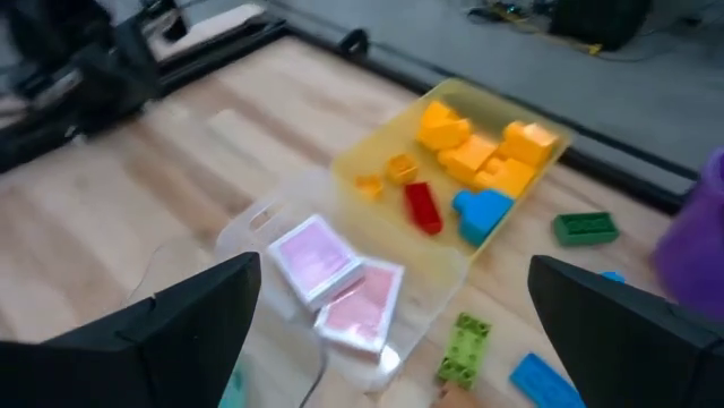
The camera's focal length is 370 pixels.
To have a horizontal scan of the image reach the pink-backed card pack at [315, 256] before the small blue brick at [481, 207], should it begin at the right or left edge?
left
With the origin at the pink-backed card pack and x increasing to the left in the image, is the small blue brick at [481, 207]'s x coordinate positive or negative?
negative
